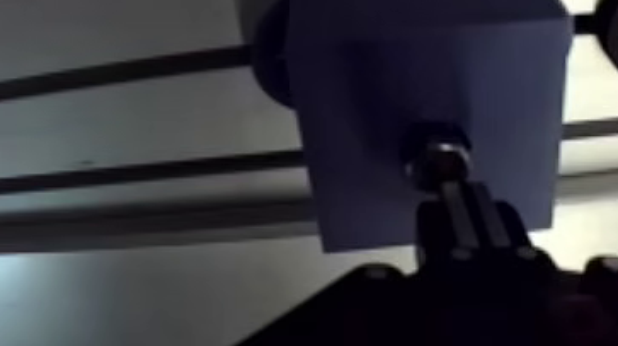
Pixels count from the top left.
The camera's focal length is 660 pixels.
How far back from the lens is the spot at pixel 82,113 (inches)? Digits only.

10.3

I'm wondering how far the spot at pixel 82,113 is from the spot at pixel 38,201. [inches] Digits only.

2.5

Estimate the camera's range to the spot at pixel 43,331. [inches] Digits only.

13.3

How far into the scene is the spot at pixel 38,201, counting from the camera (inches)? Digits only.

11.6

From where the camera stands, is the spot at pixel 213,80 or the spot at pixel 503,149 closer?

spot at pixel 503,149

